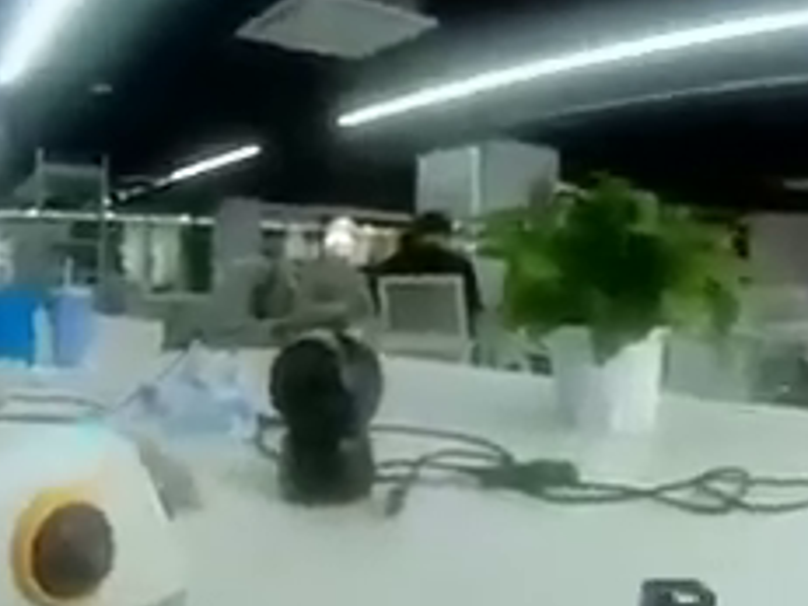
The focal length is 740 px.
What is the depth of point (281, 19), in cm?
420.6
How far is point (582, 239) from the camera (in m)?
0.89
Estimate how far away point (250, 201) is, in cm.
564.0
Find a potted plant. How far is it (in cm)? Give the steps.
Pixel: (610, 264)
Endpoints: (523, 332), (735, 271)
Apparent size = sqrt((735 - 523)**2 + (332 - 271)**2) = 221 px
Physical size ~ 27.4 cm
Distance from the camera = focal length * physical size / apparent size = 740 * 27.4 / 221 = 91.7 cm
